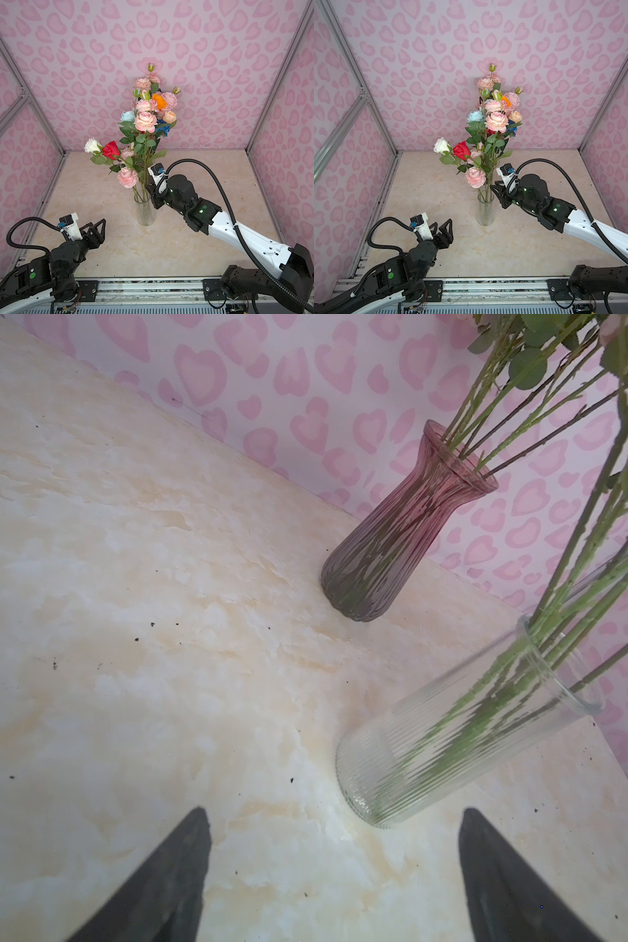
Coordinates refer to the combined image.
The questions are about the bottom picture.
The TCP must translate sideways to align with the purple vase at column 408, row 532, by 9.0 centimetres right.
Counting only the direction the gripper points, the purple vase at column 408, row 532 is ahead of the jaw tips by 33.0 centimetres.
